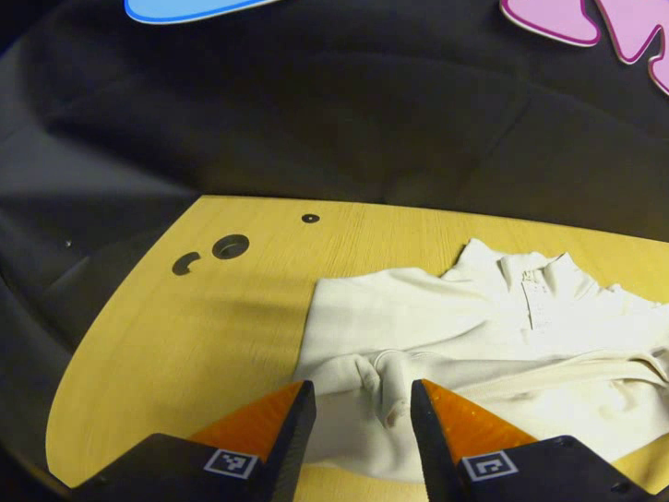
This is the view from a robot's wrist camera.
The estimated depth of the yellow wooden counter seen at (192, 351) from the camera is 0.276 m.
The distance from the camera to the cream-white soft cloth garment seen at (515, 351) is 0.241 m.
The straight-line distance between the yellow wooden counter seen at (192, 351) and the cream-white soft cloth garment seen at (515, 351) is 0.337 m.
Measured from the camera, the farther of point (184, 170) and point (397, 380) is point (184, 170).
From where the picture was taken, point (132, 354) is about 0.268 m away.
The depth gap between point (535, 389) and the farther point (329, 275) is 0.164 m.
